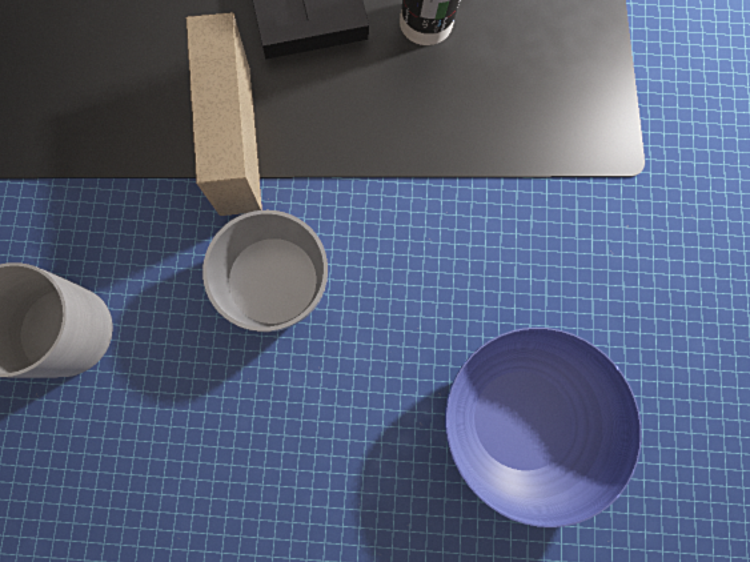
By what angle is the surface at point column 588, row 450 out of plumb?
54°
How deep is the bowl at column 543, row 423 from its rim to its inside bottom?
4cm
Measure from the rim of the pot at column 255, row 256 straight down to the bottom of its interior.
4cm
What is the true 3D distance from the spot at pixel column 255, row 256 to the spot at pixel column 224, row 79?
16cm
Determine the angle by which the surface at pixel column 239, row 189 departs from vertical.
0°
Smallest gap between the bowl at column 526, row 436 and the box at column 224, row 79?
24cm
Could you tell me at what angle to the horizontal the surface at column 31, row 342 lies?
0°
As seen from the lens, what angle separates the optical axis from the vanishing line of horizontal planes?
76°
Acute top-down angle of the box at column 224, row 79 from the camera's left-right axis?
83°
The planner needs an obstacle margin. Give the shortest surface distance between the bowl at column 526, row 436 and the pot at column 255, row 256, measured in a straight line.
13cm
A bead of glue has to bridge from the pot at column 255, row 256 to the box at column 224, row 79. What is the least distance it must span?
2cm
